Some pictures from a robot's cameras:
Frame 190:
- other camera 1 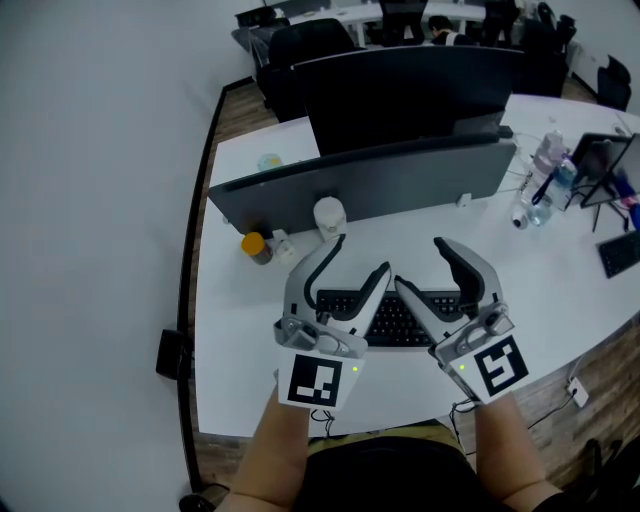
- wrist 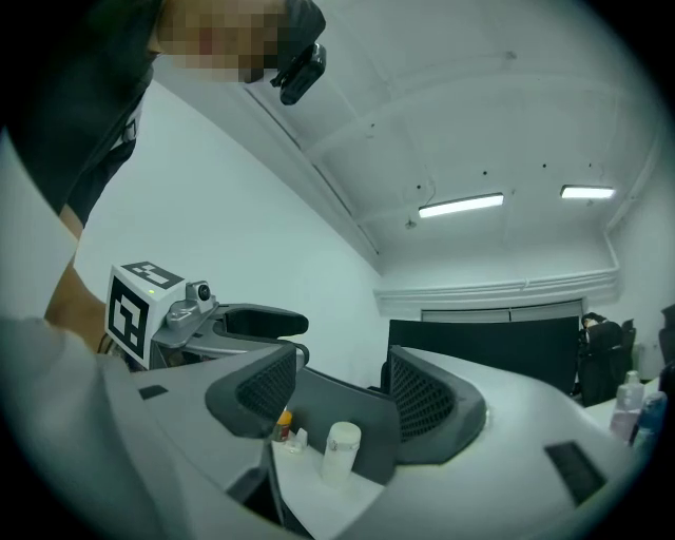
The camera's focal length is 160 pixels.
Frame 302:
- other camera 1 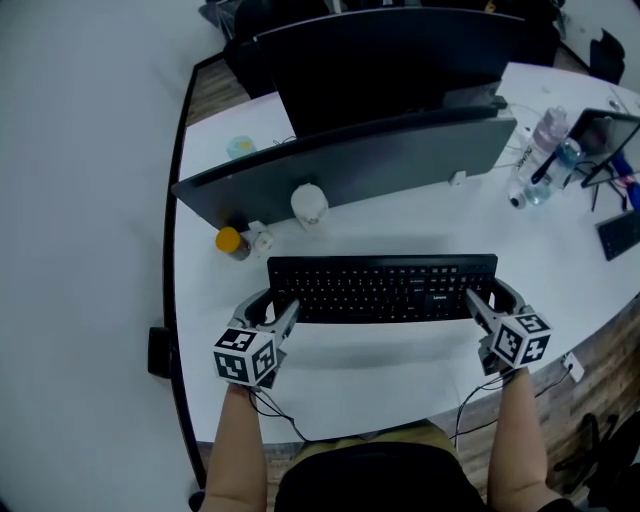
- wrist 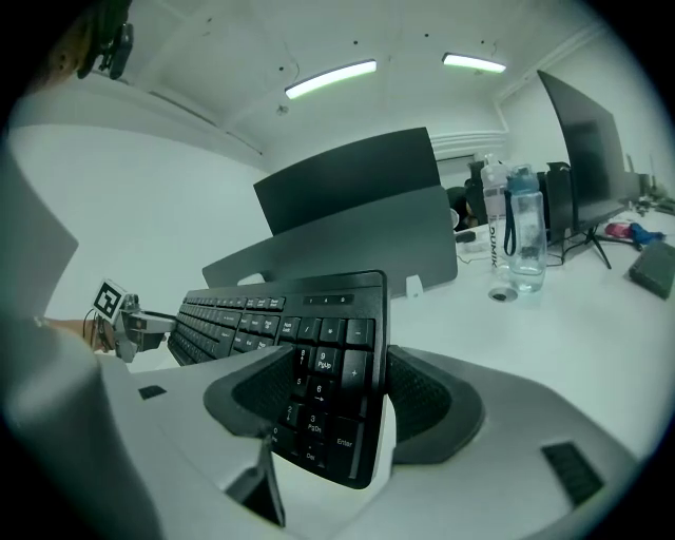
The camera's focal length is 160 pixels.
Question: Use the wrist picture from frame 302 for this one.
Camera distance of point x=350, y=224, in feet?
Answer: Roughly 1.2 ft

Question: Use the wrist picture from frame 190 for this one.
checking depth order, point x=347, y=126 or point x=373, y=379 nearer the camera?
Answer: Point x=347, y=126

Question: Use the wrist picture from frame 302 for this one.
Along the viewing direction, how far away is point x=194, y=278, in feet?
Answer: Roughly 3.7 ft

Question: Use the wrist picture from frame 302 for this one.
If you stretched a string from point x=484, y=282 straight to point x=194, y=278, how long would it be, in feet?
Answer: Roughly 6.0 ft

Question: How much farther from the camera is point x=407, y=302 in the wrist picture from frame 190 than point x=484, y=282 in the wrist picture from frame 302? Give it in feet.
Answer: 9.4 ft

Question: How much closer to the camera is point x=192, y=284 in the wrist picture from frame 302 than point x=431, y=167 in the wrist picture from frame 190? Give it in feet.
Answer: 2.7 ft

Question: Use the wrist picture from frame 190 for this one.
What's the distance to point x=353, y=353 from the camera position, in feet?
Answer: Roughly 7.5 ft

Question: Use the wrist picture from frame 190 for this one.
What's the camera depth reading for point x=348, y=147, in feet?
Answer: Roughly 6.4 ft

